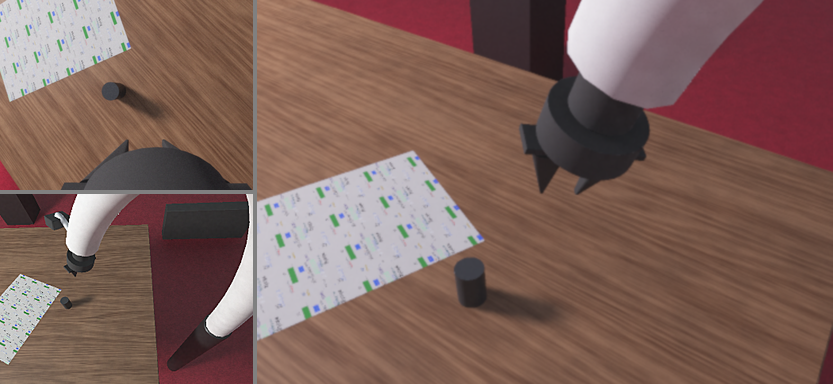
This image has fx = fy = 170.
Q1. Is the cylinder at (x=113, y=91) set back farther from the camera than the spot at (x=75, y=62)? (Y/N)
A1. N

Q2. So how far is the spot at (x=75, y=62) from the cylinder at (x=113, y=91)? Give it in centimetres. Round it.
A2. around 12 cm

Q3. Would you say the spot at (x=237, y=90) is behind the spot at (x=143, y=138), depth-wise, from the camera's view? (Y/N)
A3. N

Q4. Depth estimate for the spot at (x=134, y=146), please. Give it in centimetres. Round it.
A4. around 31 cm

